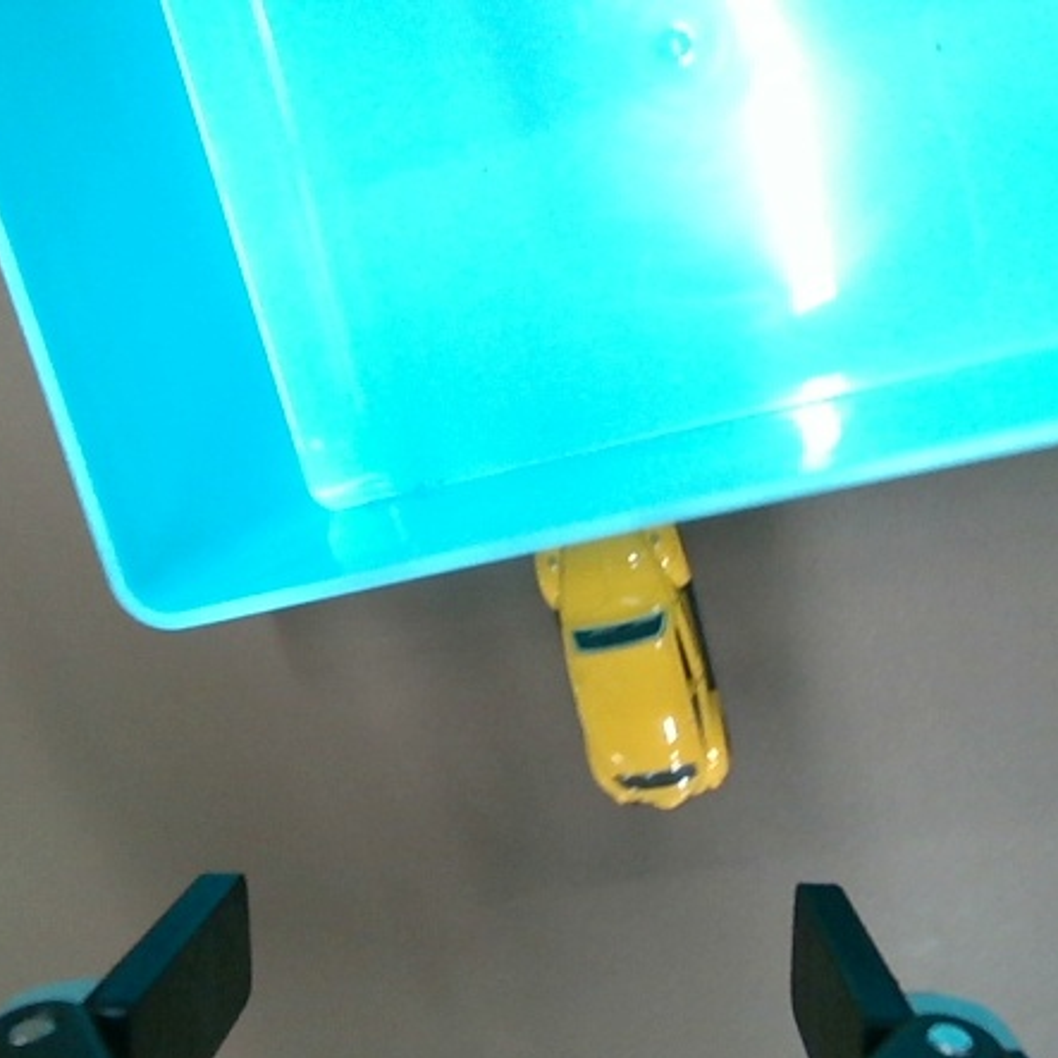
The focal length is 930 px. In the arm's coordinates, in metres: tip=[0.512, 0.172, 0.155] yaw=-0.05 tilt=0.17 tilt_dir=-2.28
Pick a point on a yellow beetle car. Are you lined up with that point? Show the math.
Yellow beetle car: pixel (634, 672)
Going straight down, the gripper lands at: (590, 691)
Gap right in the image ≈ 0.014 m
Gap up in the image ≈ 0.007 m
Image right, in the arm's axes = (cos(yaw), sin(yaw)) = (cos(-0.05), sin(-0.05)) = (0.999, -0.050)
Image up, in the arm's axes = (-sin(yaw), cos(yaw)) = (0.050, 0.999)
Move = gap right · image right + gap up · image up = 0.014 · (0.999, -0.050) + 0.007 · (0.050, 0.999) = (0.014, 0.006) m
New position = tip + move = (0.512, 0.172) + (0.014, 0.006) = (0.526, 0.178) m
Distance to move = √(0.014² + 0.006²) = 0.015 m
Lined up (within 0.02 m)? 0.015 < 0.02, so yes
